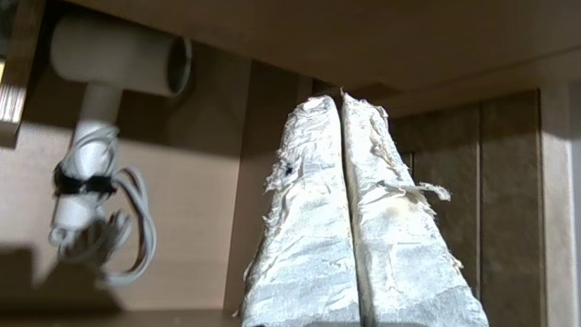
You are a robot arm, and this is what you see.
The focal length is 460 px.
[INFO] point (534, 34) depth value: 11.4 inches
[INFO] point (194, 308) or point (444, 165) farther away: point (194, 308)
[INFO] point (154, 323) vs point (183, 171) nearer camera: point (154, 323)
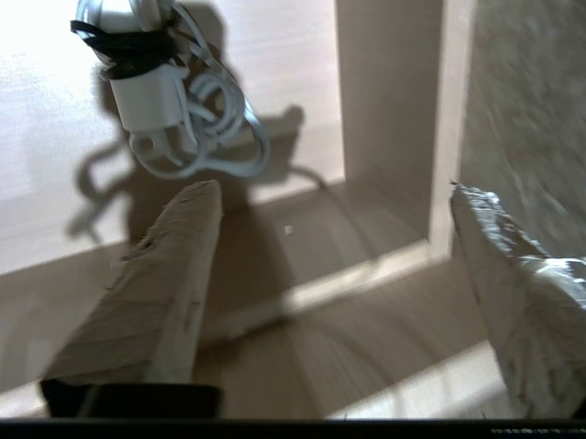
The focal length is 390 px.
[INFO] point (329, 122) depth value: 12.6 inches
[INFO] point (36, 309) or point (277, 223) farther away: point (277, 223)
